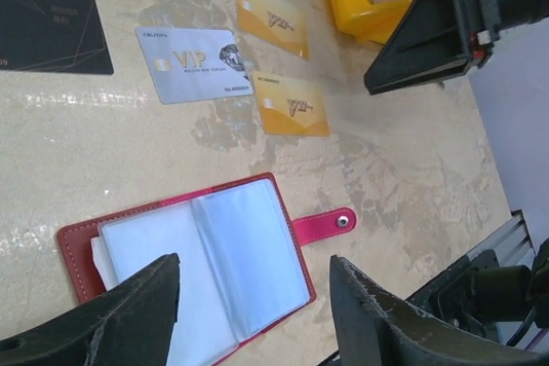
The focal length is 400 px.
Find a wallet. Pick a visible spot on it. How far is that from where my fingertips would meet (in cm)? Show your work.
Where the fingertips would meet: pixel (253, 263), depth ≈ 14.8 cm
Wallet: pixel (235, 240), depth ≈ 26.1 cm
Ahead = object depth − fingertip depth = 26.1 − 14.8 = 11.3 cm
Right of the fingertips ≈ -1.8 cm
Down from the fingertips ≈ 0.3 cm
Total distance = √(ahead² + right² + down²) = √(11.3² + (-1.8)² + 0.3²) = 11.4 cm
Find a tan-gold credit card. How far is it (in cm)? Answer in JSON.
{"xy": [290, 102], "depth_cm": 34.8}
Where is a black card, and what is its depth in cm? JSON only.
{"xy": [7, 24], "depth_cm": 20.6}
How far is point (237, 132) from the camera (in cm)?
29.8
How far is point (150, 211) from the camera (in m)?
0.23
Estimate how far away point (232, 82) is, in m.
0.31
